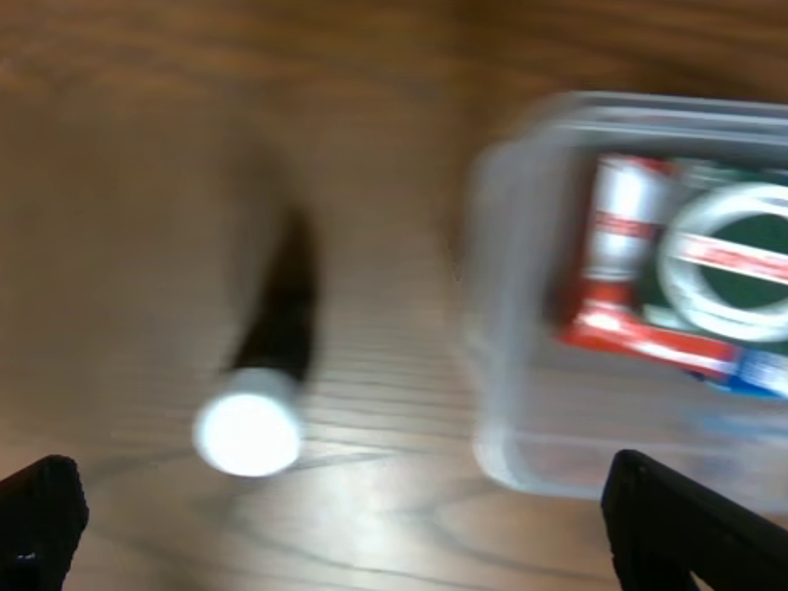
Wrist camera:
> Sideways move to line up with the container at x=580, y=404, please. A rough figure will do. Don't use digits.
Thirteen centimetres right.
> Compute the distance along the gripper's forward axis from the finger tips to the container at x=580, y=404. A rough figure will do. Don't use digits.
Sixteen centimetres.
